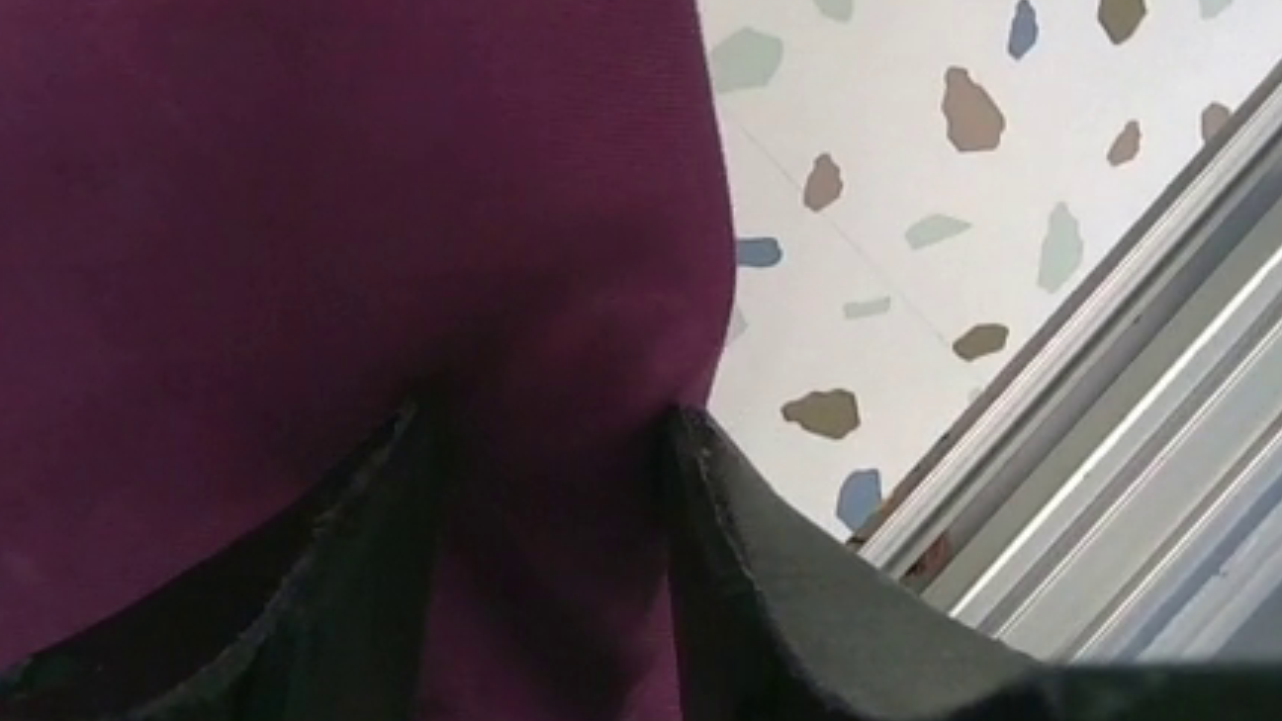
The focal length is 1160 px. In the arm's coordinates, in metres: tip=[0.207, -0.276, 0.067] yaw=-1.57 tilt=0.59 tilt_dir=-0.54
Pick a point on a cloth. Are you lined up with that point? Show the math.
Cloth: at (176, 48)
Where the gripper would land: (527, 379)
Error right in the image ≈ -0.040 m
Error up in the image ≈ 0.045 m
Image right, in the arm's axes = (cos(yaw), sin(yaw)) = (cos(-1.57), sin(-1.57)) = (0.001, -1.000)
Image up, in the arm's axes = (-sin(yaw), cos(yaw)) = (1.000, 0.001)
Move = error right × image right + error up × image up = -0.040 × (0.001, -1.000) + 0.045 × (1.000, 0.001) = (0.045, 0.040) m
New position = tip + move = (0.207, -0.276) + (0.045, 0.040) = (0.252, -0.236) m
Length of the move = √(0.045² + 0.040²) = 0.060 m
Lined up (within 0.02 m)? 0.060 ≥ 0.02, so no
